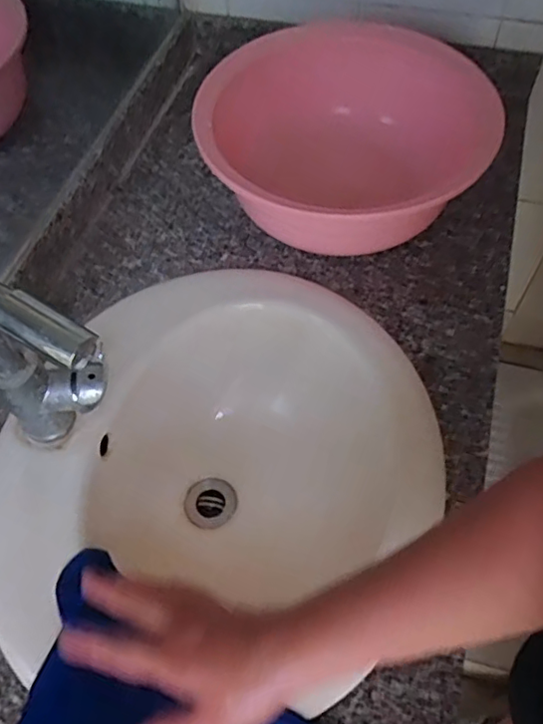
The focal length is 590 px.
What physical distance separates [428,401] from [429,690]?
267 mm

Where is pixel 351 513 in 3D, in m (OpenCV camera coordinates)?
(0.088, 0.167, 0.641)

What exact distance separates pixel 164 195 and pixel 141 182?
0.039 meters

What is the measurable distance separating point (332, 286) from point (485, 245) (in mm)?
205

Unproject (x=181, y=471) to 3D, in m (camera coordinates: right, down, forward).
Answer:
(-0.104, 0.128, 0.686)

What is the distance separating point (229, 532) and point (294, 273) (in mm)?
315

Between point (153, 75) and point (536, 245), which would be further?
point (536, 245)

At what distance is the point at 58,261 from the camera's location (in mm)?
707

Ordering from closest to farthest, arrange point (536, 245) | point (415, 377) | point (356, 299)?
point (415, 377), point (356, 299), point (536, 245)

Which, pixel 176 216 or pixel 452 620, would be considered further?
pixel 176 216

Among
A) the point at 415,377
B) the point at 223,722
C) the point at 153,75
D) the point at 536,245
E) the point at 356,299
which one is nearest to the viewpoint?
the point at 223,722

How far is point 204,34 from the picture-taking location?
91.1 cm

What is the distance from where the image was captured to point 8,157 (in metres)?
0.827

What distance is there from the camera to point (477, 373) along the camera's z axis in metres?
0.628

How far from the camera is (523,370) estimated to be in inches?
51.90

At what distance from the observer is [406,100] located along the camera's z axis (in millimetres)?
769

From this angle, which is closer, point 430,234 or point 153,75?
point 430,234

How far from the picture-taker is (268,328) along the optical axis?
65.7 centimetres

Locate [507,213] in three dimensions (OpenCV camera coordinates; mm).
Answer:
(306, -192, 765)

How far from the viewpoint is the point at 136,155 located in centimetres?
81.4

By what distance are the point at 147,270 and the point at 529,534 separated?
1.692ft

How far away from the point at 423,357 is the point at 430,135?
1.002ft

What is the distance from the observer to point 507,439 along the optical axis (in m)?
1.215
